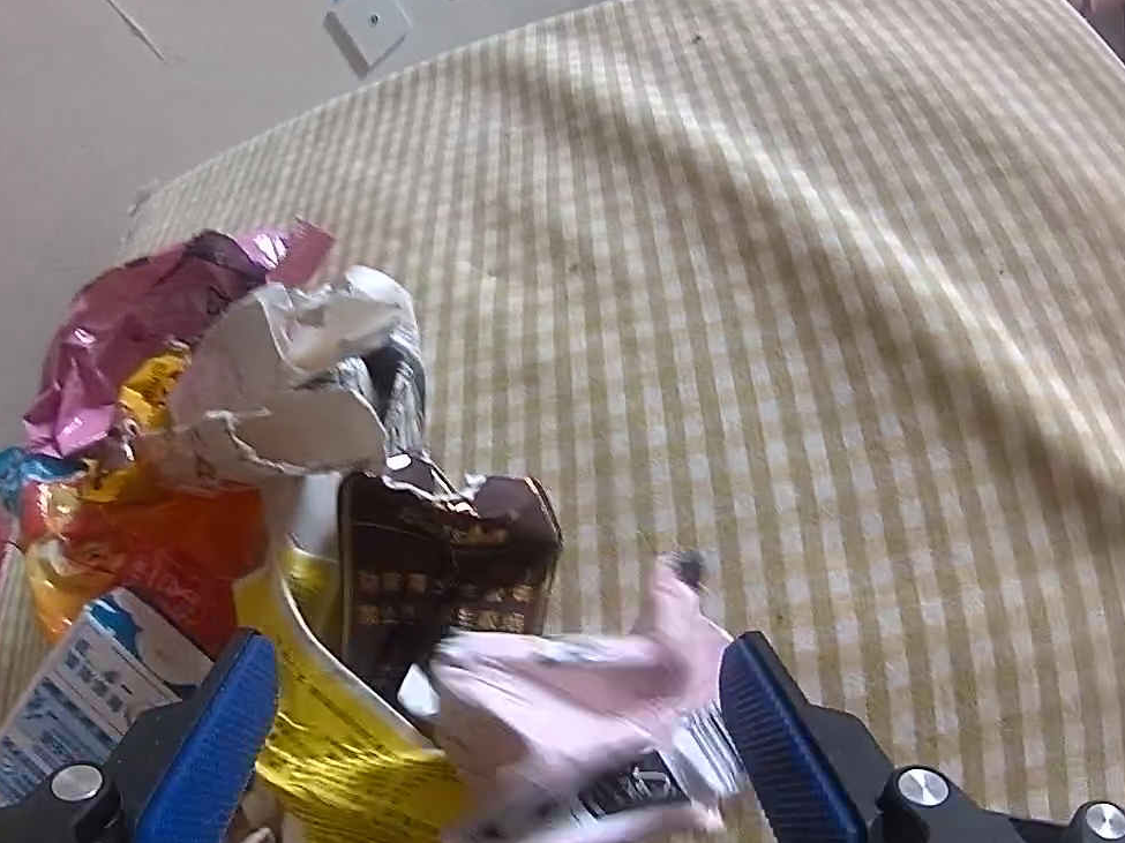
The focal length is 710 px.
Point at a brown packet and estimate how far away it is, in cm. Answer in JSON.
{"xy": [435, 556], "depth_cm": 15.5}
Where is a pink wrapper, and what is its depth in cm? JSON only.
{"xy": [140, 306], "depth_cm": 23.6}
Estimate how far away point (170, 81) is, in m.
0.54
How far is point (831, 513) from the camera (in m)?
0.16
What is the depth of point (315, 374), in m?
0.14
